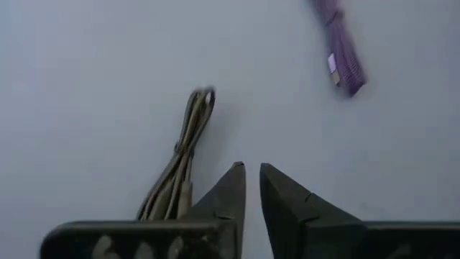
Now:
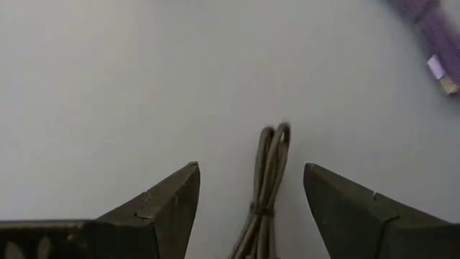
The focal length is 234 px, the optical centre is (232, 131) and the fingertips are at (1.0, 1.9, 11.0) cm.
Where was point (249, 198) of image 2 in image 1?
[174, 140]
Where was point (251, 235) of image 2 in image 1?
[172, 169]
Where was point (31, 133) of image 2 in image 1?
out of view
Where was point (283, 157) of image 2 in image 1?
[205, 114]
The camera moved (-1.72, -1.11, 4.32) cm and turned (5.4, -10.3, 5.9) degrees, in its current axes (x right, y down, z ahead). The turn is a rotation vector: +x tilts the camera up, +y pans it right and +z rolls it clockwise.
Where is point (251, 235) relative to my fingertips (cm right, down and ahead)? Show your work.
Same point in image 1: (172, 169)
Lens distortion: small
Without the rotation = (172, 169) rotated by (-5.4, 10.3, -5.9) degrees = (220, 195)
Disparity in y = 195 − 235 = -40 px
Pixels from centre = 195 − 131 = 64 px
Depth = (focal length × move down − pixels from centre × move ahead) ÷ disparity = (234 × (-1.11) − 64 × 4.32) ÷ (-40) = (-259.74 − 276.48) ÷ (-40) = -536.22 ÷ (-40) = 13.4 cm
Right of the camera = (x − centre x) × depth ÷ focal length = (251 − 232) × 13.4 ÷ 234 = 1.1 cm
Down from the camera = (y − centre y) × depth ÷ focal length = (235 − 131) × 13.4 ÷ 234 = 6.0 cm
From the fingertips = (right, down, depth) − fingertips = (1.1, 6.0, 13.4) − (1.0, 1.9, 11.0) = (0.1, 4.1, 2.4) cm
Between the fingers? no
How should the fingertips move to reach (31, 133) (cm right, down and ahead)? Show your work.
Same point in image 1: out of view, so can't triangulate
Estimated depth ≈ 18.2 cm
Right of the camera ≈ -15.9 cm
Down from the camera ≈ 0.1 cm
From the fingertips = (right, down, depth) − fingertips = (-15.9, 0.1, 18.2) − (1.0, 1.9, 11.0) = (-16.9, -1.8, 7.2) cm
Between the fingers? no
